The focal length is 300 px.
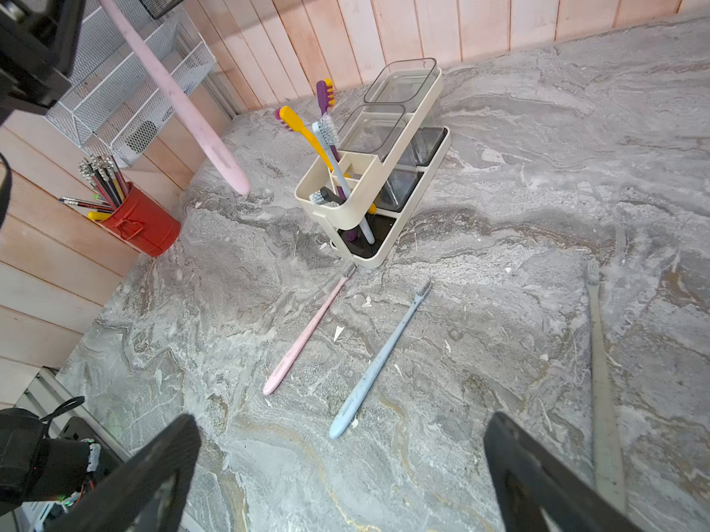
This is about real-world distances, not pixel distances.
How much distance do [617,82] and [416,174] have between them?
267 millimetres

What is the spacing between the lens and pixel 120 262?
656 millimetres

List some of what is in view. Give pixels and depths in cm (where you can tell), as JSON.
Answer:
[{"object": "cream-white toothbrush holder", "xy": [377, 184], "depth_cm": 32.8}, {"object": "handle", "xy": [184, 107]}]

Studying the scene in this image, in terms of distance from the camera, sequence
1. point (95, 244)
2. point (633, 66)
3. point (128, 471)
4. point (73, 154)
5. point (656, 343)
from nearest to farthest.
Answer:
point (128, 471) < point (656, 343) < point (633, 66) < point (73, 154) < point (95, 244)

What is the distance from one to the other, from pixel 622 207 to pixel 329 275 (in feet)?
1.086

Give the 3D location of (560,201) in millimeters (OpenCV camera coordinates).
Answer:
(227, -68, 339)

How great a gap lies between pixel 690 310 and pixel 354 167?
1.046 feet

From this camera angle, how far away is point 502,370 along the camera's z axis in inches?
11.07

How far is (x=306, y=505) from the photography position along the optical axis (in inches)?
11.32

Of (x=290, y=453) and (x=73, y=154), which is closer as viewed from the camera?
(x=290, y=453)

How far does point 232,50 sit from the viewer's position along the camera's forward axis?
0.717 metres

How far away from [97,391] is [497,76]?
820 millimetres

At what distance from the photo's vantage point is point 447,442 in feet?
0.888

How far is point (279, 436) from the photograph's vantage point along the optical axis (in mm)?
332

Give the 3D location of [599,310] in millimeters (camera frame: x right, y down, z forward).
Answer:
(219, 37, 276)

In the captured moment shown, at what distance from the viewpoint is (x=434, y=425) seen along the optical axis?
28.0 cm

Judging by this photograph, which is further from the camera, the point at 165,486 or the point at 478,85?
the point at 478,85

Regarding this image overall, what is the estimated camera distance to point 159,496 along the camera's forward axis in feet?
0.219
